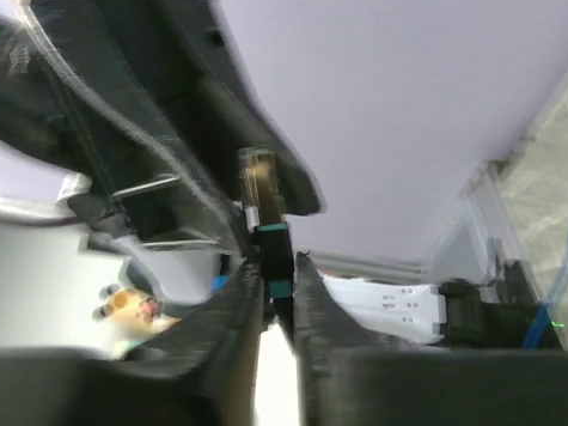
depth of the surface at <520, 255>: 66 centimeters
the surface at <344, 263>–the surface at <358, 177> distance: 21 centimeters
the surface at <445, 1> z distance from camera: 60 centimeters
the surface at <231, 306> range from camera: 10 centimeters
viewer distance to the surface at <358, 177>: 83 centimeters
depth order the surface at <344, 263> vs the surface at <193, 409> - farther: the surface at <344, 263>
